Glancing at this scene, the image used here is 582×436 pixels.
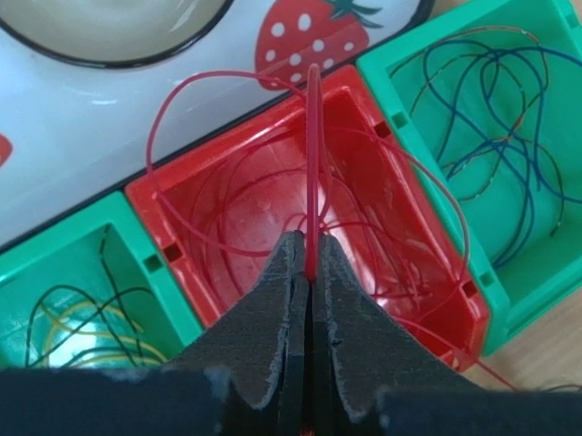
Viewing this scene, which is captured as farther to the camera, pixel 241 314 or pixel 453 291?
pixel 453 291

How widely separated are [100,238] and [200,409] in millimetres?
336

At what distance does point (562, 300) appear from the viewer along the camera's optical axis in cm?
41.9

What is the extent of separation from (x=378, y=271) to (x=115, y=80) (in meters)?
0.185

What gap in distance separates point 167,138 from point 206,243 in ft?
0.203

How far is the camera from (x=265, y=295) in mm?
105

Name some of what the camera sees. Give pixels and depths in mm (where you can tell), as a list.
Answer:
- red bin (415,256): 343 mm
- thin red cable (313,166)

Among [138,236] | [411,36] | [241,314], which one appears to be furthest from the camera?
[411,36]

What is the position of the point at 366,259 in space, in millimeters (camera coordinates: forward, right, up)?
(388, 44, -24)

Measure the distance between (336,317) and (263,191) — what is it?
281mm

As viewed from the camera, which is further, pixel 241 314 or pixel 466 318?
pixel 466 318

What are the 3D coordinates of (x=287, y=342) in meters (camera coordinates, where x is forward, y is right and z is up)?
(0.087, 0.000, -0.016)

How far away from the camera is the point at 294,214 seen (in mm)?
377

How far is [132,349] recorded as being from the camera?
36.0 centimetres

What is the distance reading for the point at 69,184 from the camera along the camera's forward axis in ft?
1.152

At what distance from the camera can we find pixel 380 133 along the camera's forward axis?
31.5 cm

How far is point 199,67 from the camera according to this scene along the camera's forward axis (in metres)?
0.364

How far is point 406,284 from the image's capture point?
0.379 m
